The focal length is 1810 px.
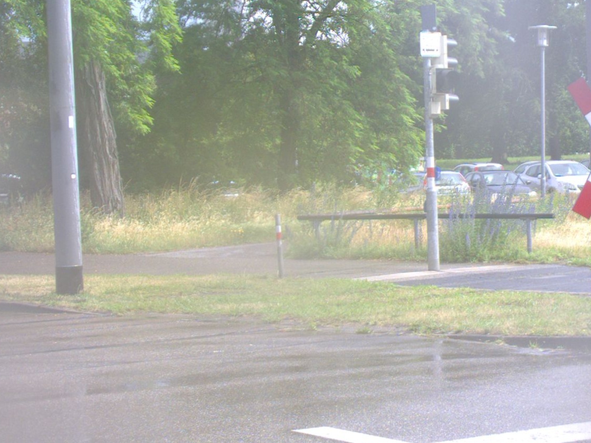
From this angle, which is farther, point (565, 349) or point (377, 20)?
point (377, 20)

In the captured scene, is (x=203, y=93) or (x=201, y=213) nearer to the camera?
(x=201, y=213)

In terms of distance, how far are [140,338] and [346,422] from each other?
667 cm

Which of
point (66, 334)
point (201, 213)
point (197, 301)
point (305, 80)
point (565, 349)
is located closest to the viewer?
point (565, 349)

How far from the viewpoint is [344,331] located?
1760 cm

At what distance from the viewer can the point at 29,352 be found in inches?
643

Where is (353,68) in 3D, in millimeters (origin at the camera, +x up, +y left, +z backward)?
(3547, -1351, -42238)

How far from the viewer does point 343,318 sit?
18.6 metres

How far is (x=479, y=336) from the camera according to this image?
1631cm

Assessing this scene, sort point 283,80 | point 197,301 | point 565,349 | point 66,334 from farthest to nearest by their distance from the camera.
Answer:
point 283,80, point 197,301, point 66,334, point 565,349

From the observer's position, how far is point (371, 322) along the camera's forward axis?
18.1m

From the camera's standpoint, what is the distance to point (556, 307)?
777 inches

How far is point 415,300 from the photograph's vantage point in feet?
70.6

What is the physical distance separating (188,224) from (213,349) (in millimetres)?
19412

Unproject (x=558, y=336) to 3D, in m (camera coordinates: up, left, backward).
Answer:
(-0.99, -2.27, -15.62)

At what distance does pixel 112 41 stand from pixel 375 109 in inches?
495

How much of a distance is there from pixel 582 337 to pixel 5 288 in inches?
422

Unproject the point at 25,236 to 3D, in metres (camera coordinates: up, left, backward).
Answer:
(-0.28, 5.15, -34.58)

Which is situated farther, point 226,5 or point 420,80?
point 420,80

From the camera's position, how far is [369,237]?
101ft

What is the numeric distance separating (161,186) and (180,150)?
109cm

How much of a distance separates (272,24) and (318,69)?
3.09 meters

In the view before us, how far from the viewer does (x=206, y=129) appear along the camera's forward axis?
150 feet
